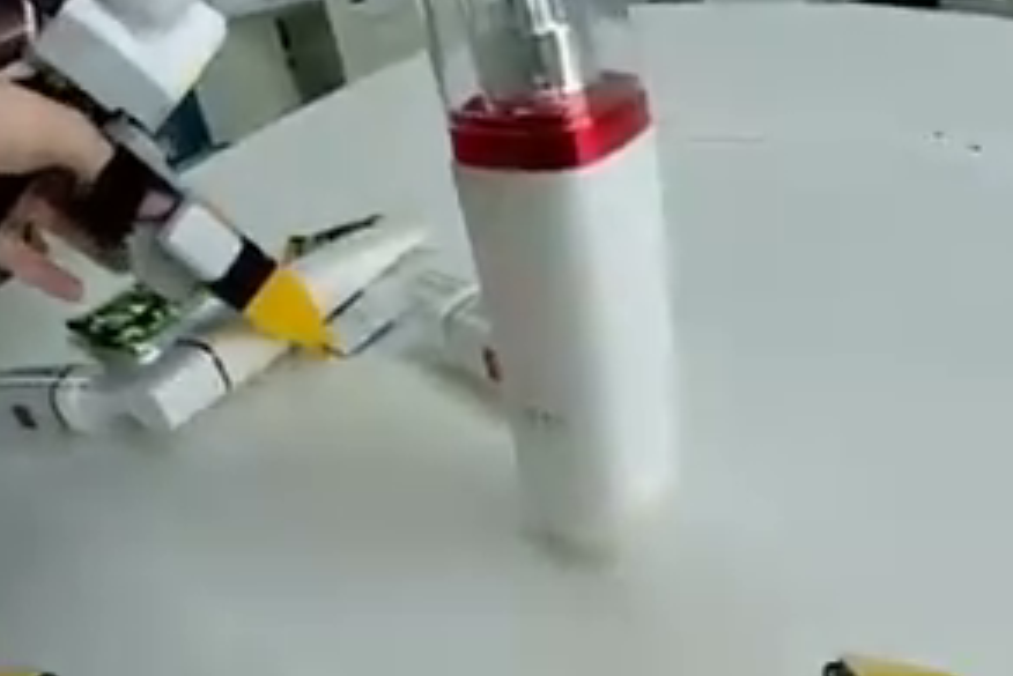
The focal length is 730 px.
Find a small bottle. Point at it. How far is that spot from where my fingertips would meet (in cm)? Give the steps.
Where the fingertips would meet: at (502, 653), depth ≈ 12.8 cm
Small bottle: at (556, 147), depth ≈ 14.3 cm
Forward = object depth − fingertip depth = 14.3 − 12.8 = 1.5 cm
Right of the fingertips ≈ 1.2 cm
Down from the fingertips ≈ -9.7 cm
Straight-line distance = √(forward² + right² + down²) = √(1.5² + 1.2² + (-9.7)²) = 9.9 cm
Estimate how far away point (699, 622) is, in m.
0.181
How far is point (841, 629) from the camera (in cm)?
16.5
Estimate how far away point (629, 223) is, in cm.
15.7
